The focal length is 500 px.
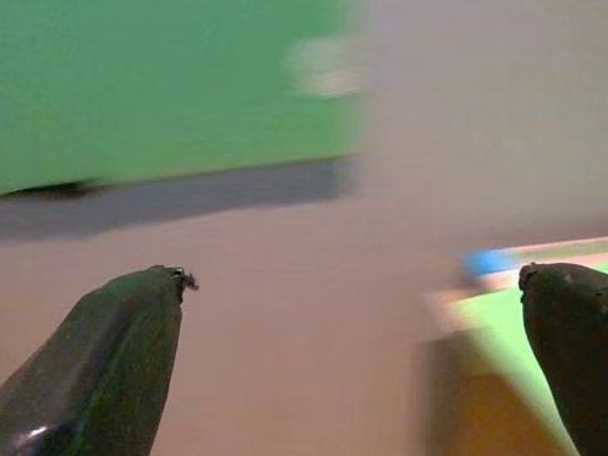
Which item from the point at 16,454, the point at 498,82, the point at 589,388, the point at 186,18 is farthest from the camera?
the point at 498,82

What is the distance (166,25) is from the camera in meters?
0.404

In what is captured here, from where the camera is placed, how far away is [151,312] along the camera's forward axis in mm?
81

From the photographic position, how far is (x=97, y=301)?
0.077 meters

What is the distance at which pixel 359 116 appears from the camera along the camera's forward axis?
1.480 feet

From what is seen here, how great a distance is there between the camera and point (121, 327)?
72 mm

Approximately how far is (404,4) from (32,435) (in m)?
0.442

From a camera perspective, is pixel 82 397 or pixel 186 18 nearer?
pixel 82 397

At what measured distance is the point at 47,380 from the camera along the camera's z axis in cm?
6.2

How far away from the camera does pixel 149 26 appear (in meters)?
0.403

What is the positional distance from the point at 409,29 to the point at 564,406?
408mm

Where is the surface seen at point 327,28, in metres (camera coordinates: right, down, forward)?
(0.020, -0.166, 0.414)

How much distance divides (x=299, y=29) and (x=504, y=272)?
0.319m

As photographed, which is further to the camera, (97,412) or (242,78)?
(242,78)

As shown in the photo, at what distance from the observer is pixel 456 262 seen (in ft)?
1.824

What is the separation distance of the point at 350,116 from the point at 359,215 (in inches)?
4.36

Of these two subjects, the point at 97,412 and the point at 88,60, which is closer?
the point at 97,412

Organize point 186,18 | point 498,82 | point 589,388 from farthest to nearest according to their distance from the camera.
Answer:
point 498,82 > point 186,18 > point 589,388

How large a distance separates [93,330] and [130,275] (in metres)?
0.022

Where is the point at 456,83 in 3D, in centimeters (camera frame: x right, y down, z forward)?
(14.4, -13.5, 46.2)

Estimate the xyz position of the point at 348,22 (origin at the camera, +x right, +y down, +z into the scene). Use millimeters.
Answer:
(37, -172, 414)

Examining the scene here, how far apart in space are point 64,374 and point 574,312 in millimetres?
77

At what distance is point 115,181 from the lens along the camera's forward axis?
459mm
